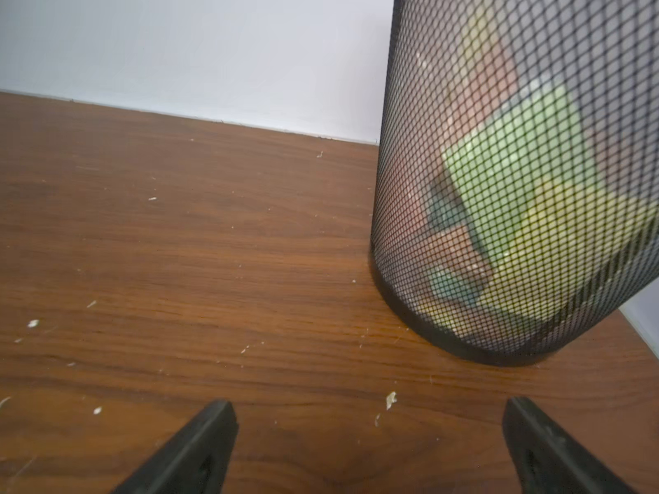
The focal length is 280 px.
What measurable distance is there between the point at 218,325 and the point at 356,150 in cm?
34.9

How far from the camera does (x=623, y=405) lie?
0.180 metres

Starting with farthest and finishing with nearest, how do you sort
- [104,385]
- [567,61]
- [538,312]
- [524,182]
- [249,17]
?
[249,17] > [104,385] > [538,312] > [524,182] > [567,61]

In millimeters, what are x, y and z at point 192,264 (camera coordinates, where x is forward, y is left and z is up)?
(246, 114, -14)

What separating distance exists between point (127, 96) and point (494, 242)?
56.6 cm

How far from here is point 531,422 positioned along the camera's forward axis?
0.068 meters

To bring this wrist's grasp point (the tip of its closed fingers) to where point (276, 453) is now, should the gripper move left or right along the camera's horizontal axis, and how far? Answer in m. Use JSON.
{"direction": "left", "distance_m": 0.038}

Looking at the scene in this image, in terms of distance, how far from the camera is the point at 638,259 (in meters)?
0.115

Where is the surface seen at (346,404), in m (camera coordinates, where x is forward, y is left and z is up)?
(0.169, -0.011, -0.090)

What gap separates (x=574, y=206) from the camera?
10.9 centimetres

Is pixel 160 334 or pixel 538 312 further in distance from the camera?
pixel 160 334

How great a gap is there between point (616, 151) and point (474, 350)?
0.133 m

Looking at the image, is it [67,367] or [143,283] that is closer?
[67,367]

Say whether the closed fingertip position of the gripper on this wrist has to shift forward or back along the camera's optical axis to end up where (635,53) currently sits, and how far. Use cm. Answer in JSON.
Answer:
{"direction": "back", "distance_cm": 1.8}

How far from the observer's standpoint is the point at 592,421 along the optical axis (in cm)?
17.0

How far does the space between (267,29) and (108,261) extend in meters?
0.352

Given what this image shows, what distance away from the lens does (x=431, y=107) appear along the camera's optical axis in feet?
0.428

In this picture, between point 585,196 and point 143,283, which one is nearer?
point 585,196

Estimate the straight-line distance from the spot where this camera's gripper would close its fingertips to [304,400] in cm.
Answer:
8.7

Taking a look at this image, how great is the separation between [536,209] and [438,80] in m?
0.071

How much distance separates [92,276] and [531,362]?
0.336m

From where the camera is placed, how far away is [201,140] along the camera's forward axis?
429 millimetres

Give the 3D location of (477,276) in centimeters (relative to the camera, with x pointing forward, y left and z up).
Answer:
(14.9, -8.5, -1.6)

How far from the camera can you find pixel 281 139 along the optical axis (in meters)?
0.462

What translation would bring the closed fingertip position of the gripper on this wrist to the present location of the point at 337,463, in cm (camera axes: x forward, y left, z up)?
(5.3, 0.6, -5.7)

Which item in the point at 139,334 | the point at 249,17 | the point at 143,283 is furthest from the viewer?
the point at 249,17

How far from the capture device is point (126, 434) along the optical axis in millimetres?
156
